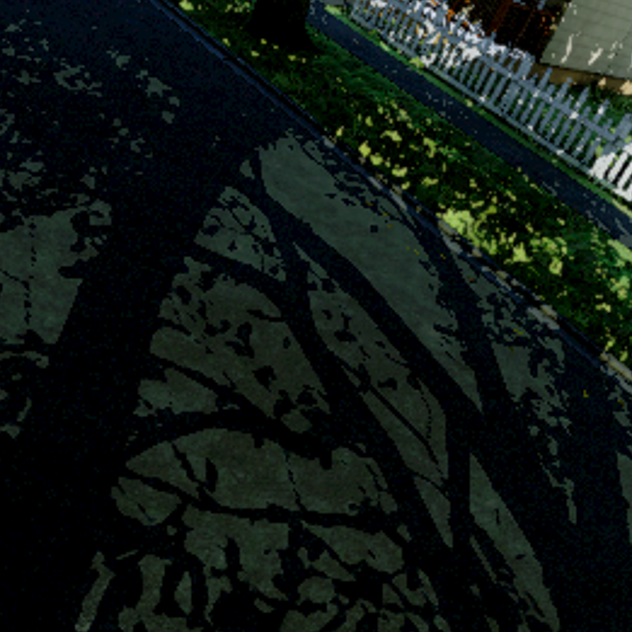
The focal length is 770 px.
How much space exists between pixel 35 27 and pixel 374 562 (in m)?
7.54

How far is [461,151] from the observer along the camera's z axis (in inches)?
432

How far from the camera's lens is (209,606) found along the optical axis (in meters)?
3.69

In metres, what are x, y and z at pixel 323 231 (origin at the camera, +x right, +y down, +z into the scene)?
(0.07, -0.80, 7.49)

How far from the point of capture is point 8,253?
539cm

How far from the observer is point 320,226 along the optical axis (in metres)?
7.56

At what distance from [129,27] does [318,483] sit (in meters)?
7.79

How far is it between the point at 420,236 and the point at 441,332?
186cm

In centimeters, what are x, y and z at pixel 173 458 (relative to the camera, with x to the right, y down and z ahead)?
(-81, 82, 439)

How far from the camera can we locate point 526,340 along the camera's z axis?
23.7 ft

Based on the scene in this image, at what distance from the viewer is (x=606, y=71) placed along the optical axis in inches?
724

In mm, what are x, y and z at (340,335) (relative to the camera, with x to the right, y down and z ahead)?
(189, 168, 6083)

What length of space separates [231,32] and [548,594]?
9.66 m

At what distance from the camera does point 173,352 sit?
203 inches

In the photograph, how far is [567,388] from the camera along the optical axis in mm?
6753

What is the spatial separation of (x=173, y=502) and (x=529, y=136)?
10.3 metres

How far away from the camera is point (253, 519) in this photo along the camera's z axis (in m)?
4.24

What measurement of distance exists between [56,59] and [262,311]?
4.45m
